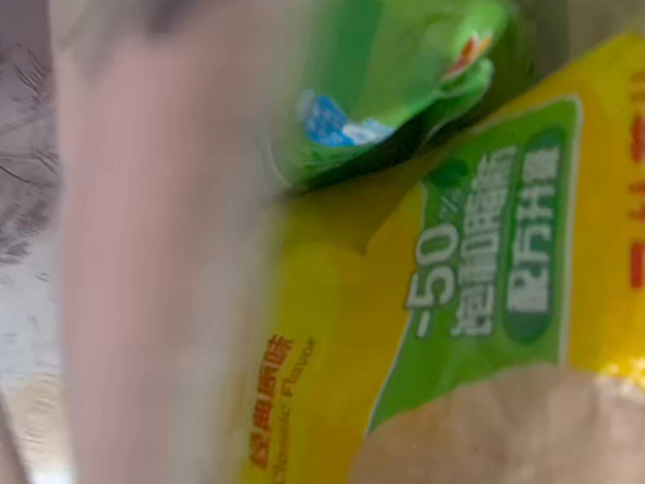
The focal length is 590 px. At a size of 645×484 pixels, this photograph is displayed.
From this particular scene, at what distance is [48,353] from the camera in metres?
0.234

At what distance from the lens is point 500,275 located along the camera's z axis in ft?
0.328

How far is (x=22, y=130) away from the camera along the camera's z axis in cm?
22.2

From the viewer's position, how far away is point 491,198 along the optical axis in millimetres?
107

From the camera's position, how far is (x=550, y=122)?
0.344 feet

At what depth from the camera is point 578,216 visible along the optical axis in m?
0.096

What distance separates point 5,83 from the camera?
8.53 inches
